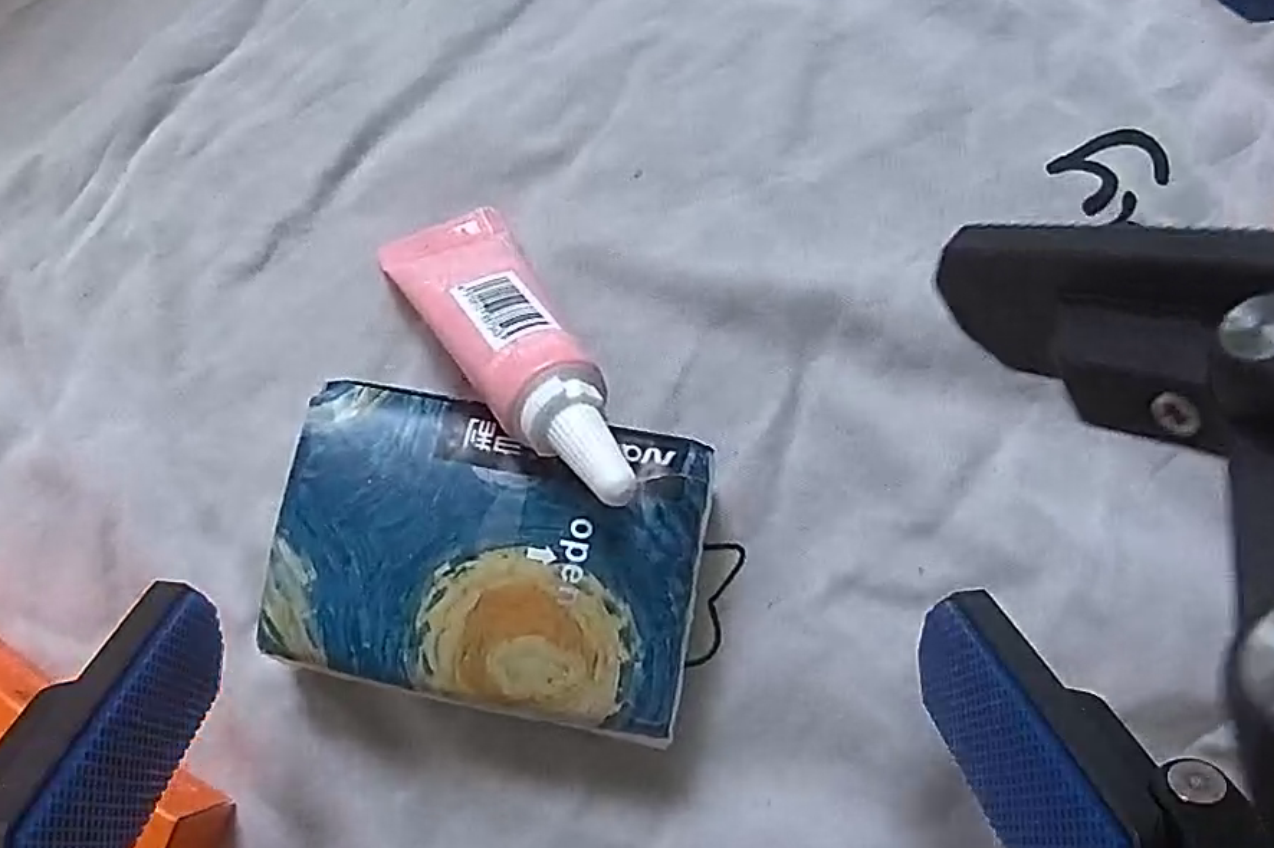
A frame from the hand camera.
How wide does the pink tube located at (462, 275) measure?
My estimate is 1.6 cm.
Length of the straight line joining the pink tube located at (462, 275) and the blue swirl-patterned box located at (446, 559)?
4.9 cm or so.
